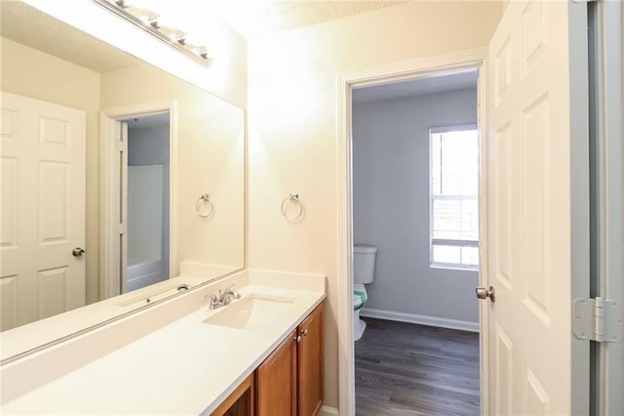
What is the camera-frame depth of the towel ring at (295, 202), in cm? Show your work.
Edge pixels: (292, 193), (292, 221)
Physical size across the line of sight ≈ 17.8 cm
Apparent size = 221 - 193 = 28 px
Focal length ≈ 290 px
Depth = focal length * physical size / apparent size = 290 * 17.8 / 28 = 184.4 cm
